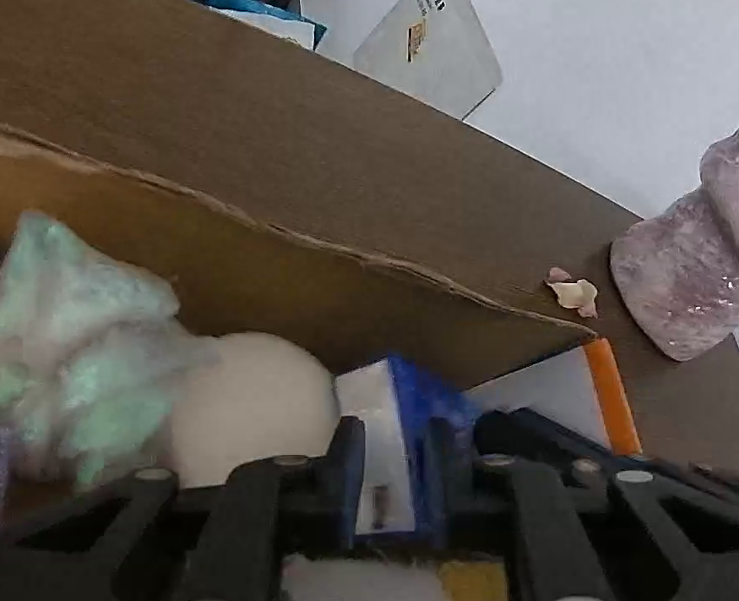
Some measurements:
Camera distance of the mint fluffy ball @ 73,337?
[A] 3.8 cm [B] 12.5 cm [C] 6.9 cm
B
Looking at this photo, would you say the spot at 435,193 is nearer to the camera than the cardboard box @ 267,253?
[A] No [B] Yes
A
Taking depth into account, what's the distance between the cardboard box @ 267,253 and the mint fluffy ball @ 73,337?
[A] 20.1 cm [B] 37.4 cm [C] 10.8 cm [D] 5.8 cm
D
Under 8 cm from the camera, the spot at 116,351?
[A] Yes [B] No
B
